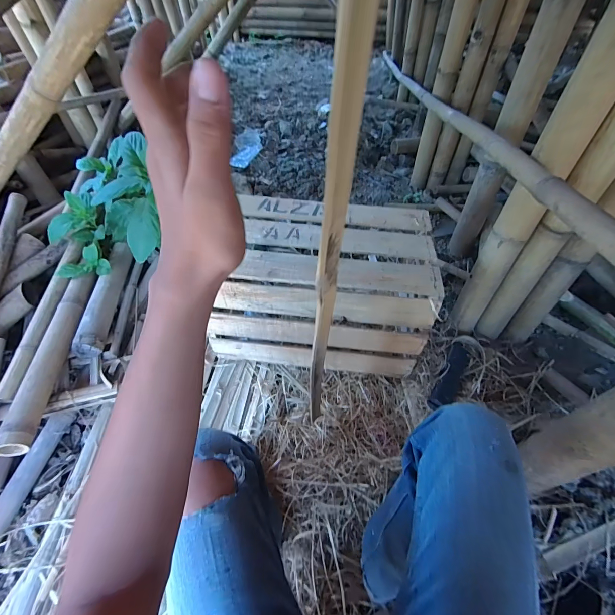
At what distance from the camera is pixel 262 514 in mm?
405

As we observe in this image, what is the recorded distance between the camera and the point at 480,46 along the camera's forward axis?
118.1 centimetres

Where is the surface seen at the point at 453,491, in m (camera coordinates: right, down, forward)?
(0.191, 0.241, 0.408)

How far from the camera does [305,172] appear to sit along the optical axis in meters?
1.69

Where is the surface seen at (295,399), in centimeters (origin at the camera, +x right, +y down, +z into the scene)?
(-3.5, 27.0, 91.9)

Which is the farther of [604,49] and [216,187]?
[604,49]

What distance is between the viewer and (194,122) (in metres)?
0.15

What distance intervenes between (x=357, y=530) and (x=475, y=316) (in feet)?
2.24

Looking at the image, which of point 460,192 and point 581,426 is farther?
point 460,192

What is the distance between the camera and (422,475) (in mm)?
459

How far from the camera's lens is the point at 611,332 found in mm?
875

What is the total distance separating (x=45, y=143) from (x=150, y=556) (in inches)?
70.22

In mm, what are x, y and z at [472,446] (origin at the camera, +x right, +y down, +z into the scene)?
(223, 189, 424)

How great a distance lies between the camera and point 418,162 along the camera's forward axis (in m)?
1.54

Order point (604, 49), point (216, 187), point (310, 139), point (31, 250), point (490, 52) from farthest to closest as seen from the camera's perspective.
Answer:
1. point (310, 139)
2. point (490, 52)
3. point (31, 250)
4. point (604, 49)
5. point (216, 187)

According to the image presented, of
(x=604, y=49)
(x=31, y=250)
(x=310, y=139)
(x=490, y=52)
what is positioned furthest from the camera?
(x=310, y=139)

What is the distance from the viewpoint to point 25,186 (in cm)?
135.3

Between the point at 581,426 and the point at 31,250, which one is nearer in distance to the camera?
the point at 581,426

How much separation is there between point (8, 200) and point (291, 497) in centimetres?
133.6

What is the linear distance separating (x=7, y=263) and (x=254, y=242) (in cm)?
88.4

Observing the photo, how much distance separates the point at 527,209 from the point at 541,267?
192 millimetres

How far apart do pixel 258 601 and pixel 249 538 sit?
59mm

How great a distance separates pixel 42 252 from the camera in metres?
1.09
